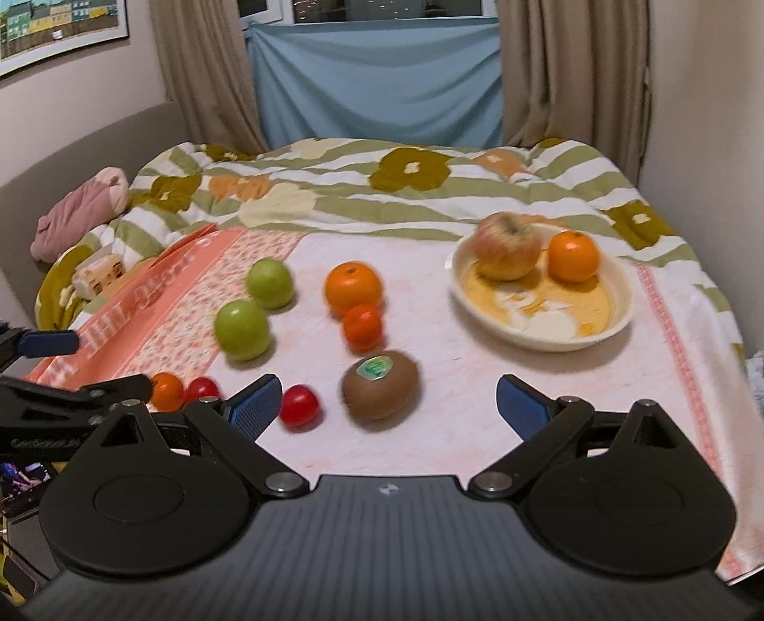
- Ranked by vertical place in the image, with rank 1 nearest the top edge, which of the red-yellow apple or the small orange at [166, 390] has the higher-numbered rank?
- The small orange.
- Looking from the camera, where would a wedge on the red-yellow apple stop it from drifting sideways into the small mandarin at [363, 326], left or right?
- Left.
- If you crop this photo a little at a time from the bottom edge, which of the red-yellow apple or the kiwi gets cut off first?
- The kiwi.
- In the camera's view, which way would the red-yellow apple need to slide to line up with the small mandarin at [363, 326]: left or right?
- Left.
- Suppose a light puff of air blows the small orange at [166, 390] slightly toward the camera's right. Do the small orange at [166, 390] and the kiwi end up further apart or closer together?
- Closer together.
